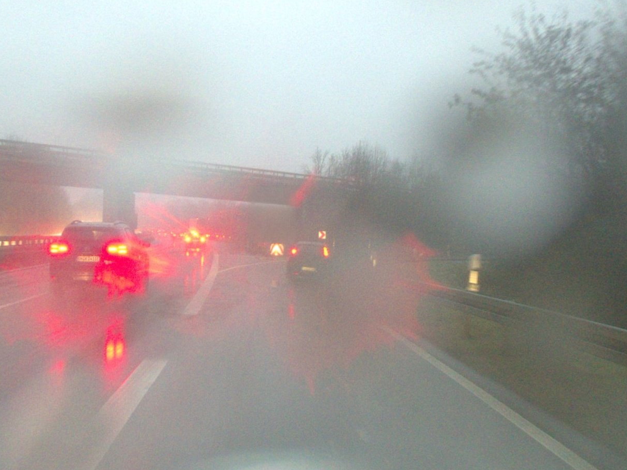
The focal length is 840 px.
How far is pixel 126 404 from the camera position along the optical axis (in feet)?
24.2

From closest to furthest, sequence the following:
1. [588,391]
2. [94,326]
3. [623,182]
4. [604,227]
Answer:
[588,391]
[94,326]
[604,227]
[623,182]

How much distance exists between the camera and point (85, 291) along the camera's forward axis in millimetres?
16992

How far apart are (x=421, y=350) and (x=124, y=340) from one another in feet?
24.5

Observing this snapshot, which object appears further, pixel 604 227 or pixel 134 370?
pixel 604 227

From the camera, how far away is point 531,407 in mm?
7630

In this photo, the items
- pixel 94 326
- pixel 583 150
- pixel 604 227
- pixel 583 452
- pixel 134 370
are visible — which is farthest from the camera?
pixel 583 150

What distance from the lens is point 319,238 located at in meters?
59.5

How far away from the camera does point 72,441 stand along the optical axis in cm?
606

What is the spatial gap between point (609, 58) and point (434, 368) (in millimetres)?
18740

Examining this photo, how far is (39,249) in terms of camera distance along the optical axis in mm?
16665

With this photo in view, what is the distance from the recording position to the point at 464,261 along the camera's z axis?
12.9m

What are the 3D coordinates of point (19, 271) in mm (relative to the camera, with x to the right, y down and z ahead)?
(-5981, 712, 16849)

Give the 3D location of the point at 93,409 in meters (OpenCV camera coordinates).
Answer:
(-1.88, 1.42, 7.07)

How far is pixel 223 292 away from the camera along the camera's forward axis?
51.3 meters

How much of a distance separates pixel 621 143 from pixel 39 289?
60.8 feet

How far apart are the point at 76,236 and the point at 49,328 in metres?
1.85

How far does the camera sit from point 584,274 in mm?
26594

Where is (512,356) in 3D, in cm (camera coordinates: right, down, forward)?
(257, 150, 1096)

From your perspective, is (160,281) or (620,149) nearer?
(160,281)

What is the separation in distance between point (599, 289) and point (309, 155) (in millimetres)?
51854

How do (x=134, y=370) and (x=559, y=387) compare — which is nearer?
(x=559, y=387)

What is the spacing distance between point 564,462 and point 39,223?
42.8 ft
